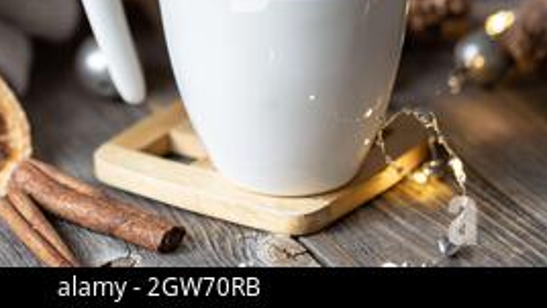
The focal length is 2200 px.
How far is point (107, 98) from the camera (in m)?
0.86
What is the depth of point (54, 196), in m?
0.77
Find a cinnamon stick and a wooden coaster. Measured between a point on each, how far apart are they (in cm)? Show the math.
Cinnamon stick: at (94, 209), depth ≈ 76.7 cm
Wooden coaster: at (209, 192), depth ≈ 77.1 cm
Offset in the image plane ≈ 4.0 cm
Depth offset = 77.1 − 76.7 = 0.4 cm
Distance = √(offset in the image plane² + depth offset²) = √(4.0² + 0.4²) = 4.0 cm
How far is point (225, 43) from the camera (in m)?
0.74
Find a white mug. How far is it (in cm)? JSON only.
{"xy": [260, 39], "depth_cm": 73.2}
